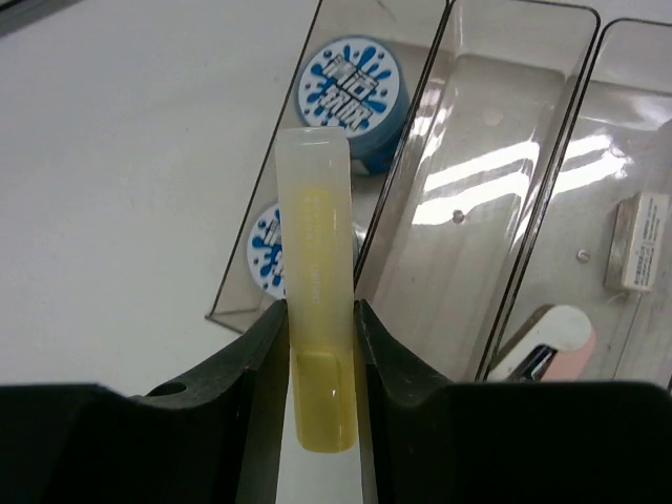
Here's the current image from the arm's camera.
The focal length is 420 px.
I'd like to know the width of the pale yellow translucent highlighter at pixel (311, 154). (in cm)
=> 2.2
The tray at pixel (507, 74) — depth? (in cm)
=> 28.0
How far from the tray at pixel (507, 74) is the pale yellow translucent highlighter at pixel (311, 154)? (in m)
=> 0.216
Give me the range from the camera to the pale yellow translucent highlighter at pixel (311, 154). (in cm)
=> 12.8
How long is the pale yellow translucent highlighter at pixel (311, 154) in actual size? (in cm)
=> 11.0
